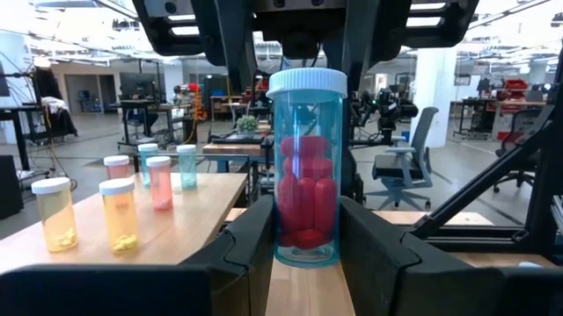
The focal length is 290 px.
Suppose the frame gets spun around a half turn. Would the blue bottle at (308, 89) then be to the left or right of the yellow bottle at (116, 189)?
Left
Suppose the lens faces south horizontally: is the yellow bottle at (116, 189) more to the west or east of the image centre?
East
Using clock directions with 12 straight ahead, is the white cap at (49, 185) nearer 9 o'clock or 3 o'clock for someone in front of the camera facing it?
3 o'clock
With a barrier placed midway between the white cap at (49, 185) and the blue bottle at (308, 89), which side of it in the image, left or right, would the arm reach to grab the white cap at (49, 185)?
Left
